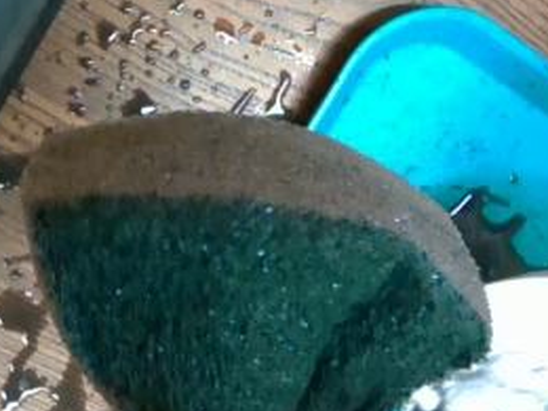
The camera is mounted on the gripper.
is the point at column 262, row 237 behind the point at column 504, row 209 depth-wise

no

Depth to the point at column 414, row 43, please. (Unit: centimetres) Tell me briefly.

The camera is 29.9 centimeters from the point at column 414, row 43.

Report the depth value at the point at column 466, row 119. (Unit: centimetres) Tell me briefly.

Its depth is about 31.7 centimeters.

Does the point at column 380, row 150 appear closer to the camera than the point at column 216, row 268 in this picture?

no

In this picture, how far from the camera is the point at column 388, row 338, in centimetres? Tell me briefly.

Its depth is about 7.7 centimeters.

